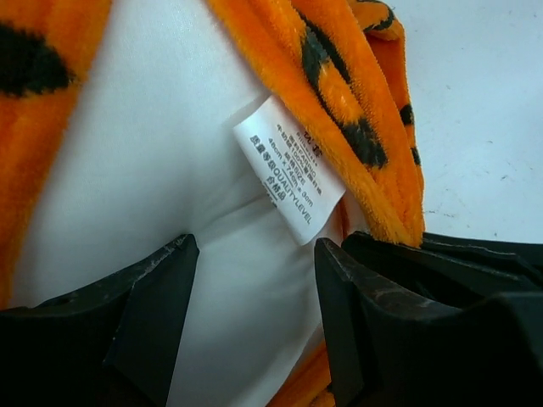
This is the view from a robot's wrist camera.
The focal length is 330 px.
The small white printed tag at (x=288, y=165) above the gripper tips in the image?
Yes.
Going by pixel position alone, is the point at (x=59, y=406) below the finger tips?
Yes.
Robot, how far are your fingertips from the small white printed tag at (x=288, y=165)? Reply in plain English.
Distance from the fingertips to the small white printed tag at (x=288, y=165): 4 centimeters.
